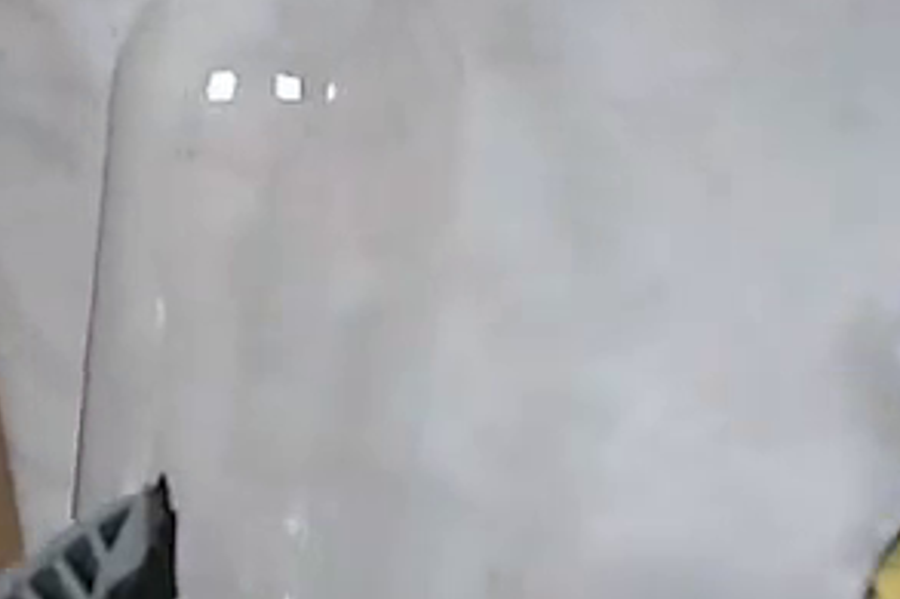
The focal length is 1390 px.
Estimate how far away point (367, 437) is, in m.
0.19
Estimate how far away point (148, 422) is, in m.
0.20
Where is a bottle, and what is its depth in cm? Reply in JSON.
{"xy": [284, 93], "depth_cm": 17.6}
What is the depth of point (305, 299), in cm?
18.4
